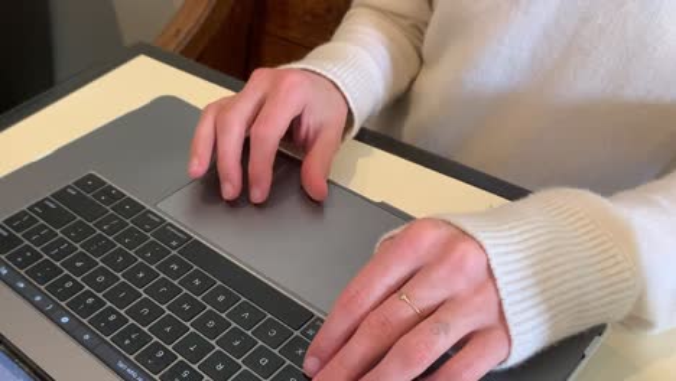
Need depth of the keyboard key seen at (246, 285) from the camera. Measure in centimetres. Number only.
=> 71.7
